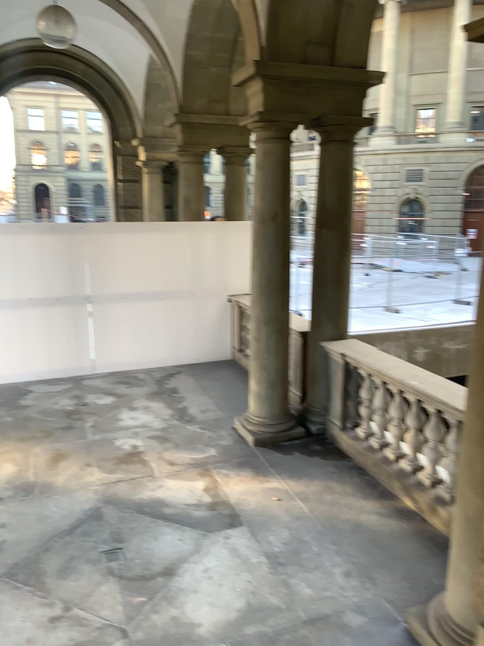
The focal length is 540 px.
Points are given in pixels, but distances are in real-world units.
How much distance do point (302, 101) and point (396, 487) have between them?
3440 mm

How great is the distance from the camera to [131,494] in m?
4.38

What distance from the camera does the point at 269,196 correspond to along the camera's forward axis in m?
4.99

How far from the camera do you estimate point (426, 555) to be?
3627 millimetres

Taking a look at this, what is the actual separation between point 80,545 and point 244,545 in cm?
115

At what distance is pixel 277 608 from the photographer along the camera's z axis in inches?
125

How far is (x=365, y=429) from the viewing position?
4926 mm

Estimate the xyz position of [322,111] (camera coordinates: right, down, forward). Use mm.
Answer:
(750, -1880, 4934)

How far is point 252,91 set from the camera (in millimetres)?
4883

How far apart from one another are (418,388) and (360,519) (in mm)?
1086

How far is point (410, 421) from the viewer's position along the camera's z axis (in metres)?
4.28

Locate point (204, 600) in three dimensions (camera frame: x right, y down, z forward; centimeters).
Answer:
(-22, 171, 323)

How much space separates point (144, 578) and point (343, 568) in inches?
50.9

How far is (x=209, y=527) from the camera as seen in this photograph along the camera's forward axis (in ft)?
13.0

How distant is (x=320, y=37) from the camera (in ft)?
15.5

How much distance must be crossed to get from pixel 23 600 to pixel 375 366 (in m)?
3.17

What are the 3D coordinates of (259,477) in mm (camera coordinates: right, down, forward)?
(163, 1402, 4680)
